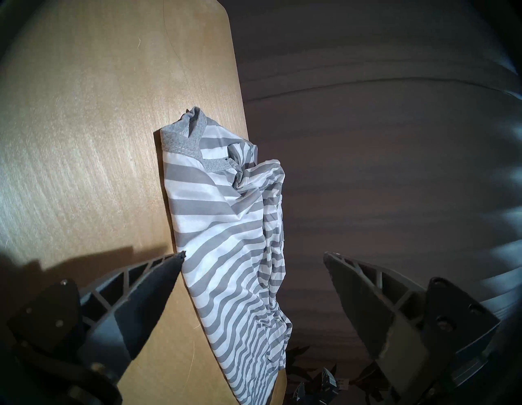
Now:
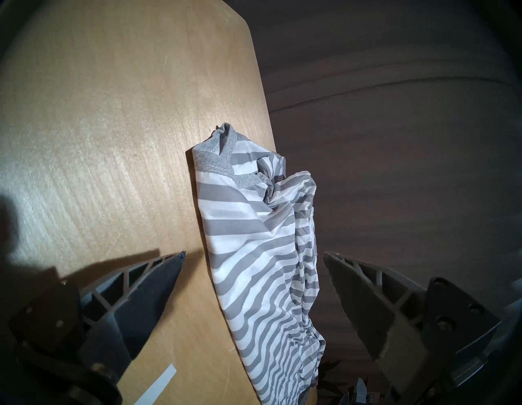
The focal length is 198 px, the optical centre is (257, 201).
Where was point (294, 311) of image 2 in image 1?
[261, 294]
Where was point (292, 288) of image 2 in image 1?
[259, 272]
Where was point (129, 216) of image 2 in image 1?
[95, 191]
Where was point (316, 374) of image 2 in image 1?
[283, 357]
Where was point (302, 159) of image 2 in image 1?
[277, 150]
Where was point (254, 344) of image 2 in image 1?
[220, 322]
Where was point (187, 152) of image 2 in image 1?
[155, 133]
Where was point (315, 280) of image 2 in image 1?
[282, 264]
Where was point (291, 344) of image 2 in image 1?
[258, 326]
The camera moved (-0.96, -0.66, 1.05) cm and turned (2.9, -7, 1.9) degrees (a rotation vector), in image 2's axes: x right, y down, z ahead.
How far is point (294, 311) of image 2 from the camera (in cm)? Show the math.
In image 1: (261, 294)
Lens distortion: small
Without the rotation = (261, 294) rotated by (-2.9, 7, -1.9) degrees = (289, 307)
Shift in x = 289 - 294 = -5 px, too small to triangulate
Estimated depth: about 37.9 cm
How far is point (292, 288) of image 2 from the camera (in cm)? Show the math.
In image 1: (259, 272)
Lens distortion: small
Without the rotation = (259, 272) rotated by (-2.9, 7, -1.9) degrees = (286, 284)
Shift in x = 286 - 292 = -6 px, too small to triangulate
Estimated depth: about 36.7 cm
